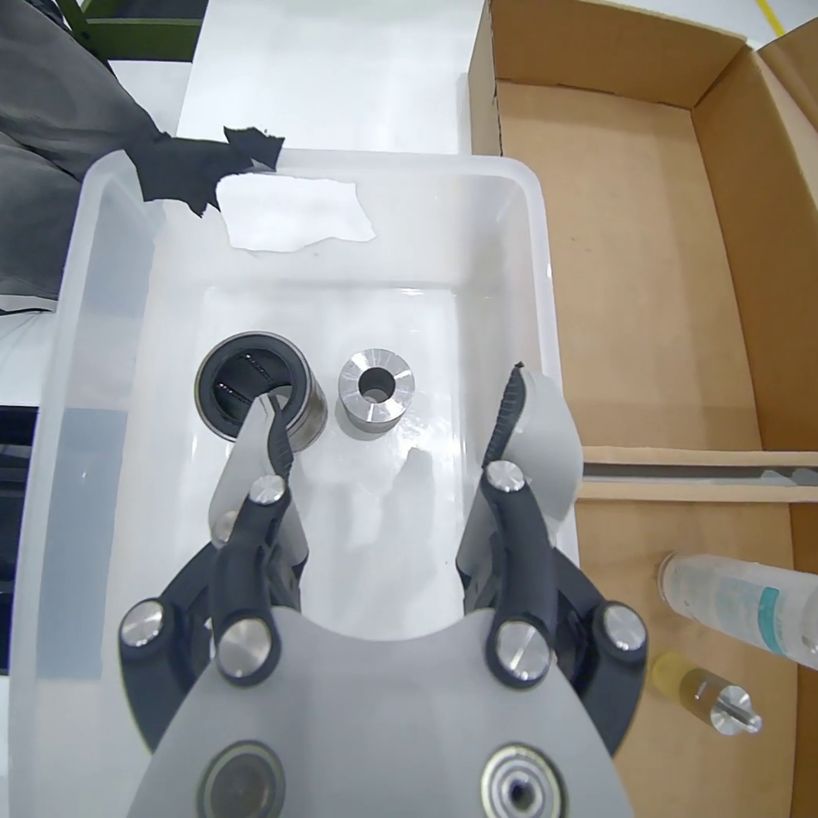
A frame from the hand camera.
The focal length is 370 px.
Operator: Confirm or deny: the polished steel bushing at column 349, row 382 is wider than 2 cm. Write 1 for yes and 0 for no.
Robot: 1
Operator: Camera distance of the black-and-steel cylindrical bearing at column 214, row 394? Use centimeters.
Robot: 16.3 cm from the camera.
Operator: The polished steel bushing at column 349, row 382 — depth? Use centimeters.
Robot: That's 18.4 cm.
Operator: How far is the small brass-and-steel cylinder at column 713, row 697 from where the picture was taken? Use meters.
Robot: It's about 0.168 m away.
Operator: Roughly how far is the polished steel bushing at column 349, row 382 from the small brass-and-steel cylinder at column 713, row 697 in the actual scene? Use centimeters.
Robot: Approximately 24.4 cm.
